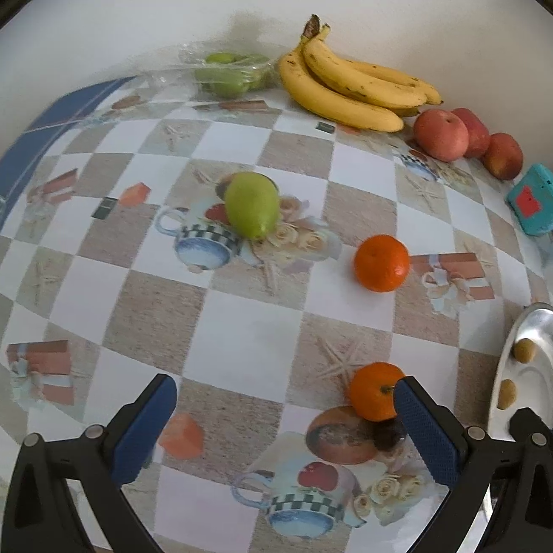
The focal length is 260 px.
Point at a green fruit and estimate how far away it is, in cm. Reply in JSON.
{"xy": [251, 198], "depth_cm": 16.2}
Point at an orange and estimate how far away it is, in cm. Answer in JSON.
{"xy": [380, 260], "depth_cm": 15.7}
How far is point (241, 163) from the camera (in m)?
0.213
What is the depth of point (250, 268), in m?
0.182
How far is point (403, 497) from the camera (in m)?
0.133
